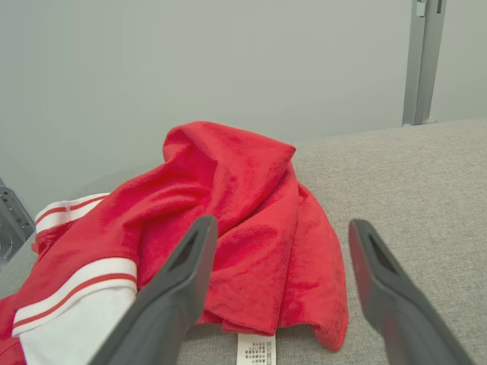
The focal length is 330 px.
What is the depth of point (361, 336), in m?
0.205
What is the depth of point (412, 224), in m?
0.272
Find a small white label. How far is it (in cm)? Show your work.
Pixel: (256, 356)
Edges: (236, 357), (276, 357)
Apparent size = 276 - 236 = 40 px
Actual size: about 2.5 cm
Distance from the camera = focal length * actual size / apparent size = 330 * 2.5 / 40 = 20.6 cm
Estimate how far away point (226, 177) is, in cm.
23.8
